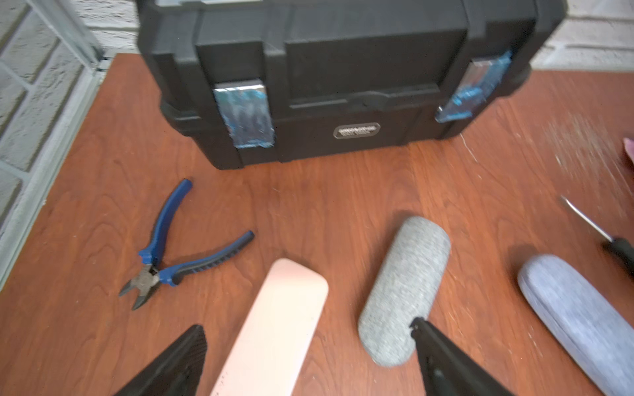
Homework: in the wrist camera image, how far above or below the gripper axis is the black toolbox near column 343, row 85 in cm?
Up: 8.3 cm
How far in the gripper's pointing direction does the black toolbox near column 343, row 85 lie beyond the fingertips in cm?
~18.7 cm
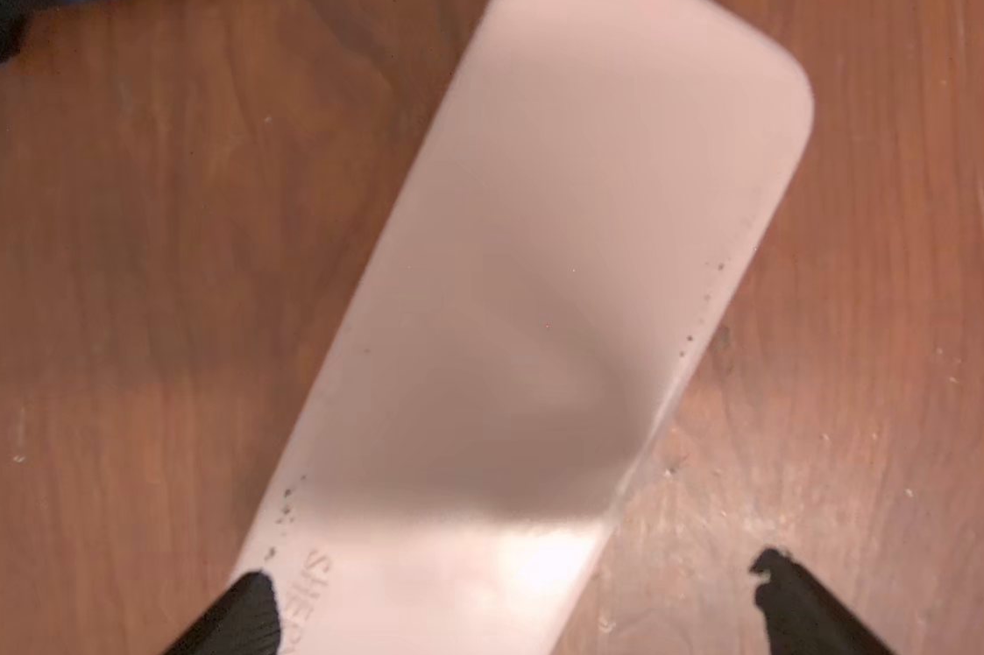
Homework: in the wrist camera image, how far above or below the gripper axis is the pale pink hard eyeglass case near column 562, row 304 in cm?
Up: 2.3 cm
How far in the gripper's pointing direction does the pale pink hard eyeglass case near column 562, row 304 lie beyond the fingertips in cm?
~3.9 cm
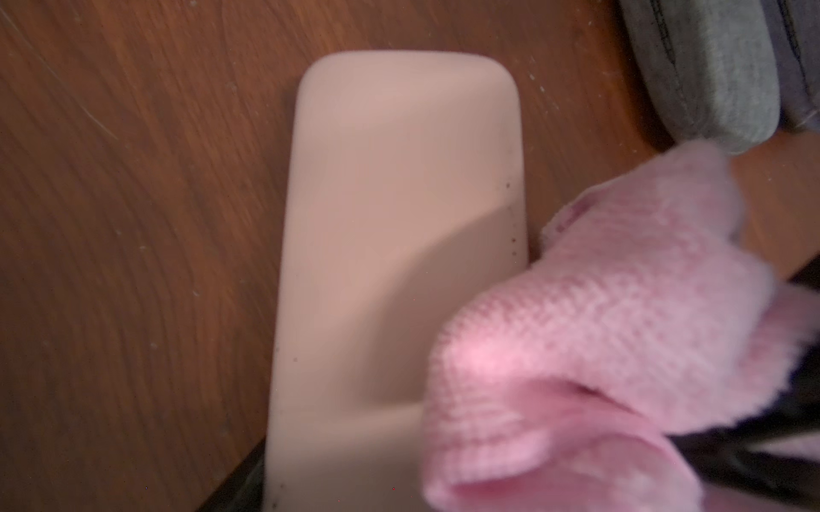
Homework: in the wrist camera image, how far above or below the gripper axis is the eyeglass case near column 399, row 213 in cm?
Up: 6.1 cm
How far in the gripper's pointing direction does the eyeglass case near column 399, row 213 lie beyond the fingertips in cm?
~1.8 cm
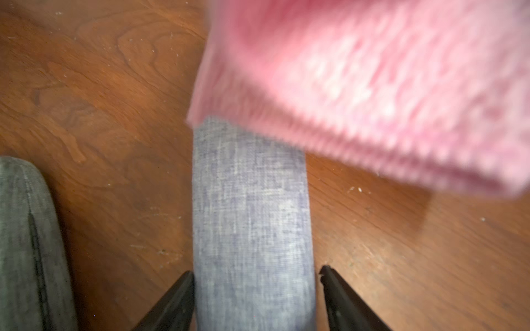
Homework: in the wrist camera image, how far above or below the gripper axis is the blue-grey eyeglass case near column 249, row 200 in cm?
Up: 3.8 cm
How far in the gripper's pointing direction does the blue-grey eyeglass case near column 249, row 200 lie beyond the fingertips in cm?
~0.6 cm
